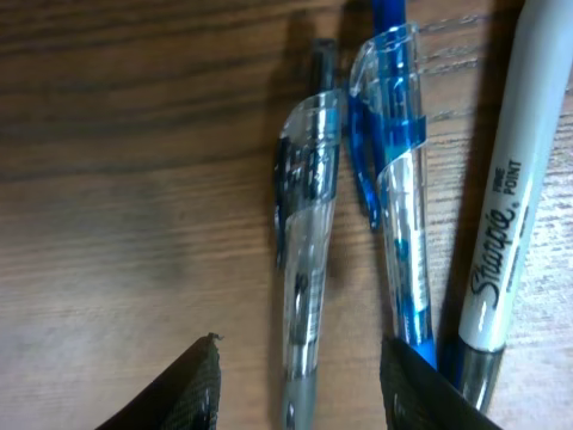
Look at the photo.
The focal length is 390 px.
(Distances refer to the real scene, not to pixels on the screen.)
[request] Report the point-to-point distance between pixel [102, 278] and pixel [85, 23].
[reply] 6.8 centimetres
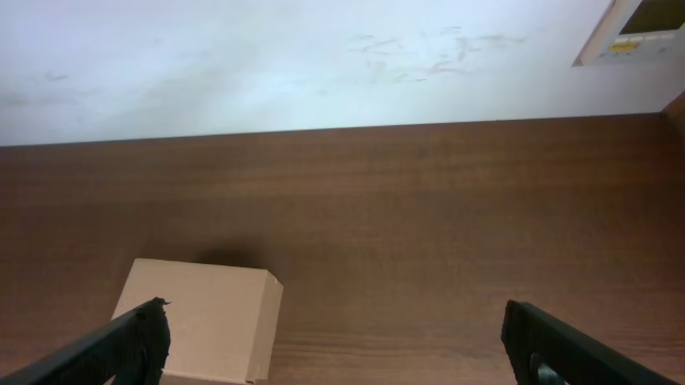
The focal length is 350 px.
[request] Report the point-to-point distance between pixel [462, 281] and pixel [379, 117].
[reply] 34.1 centimetres
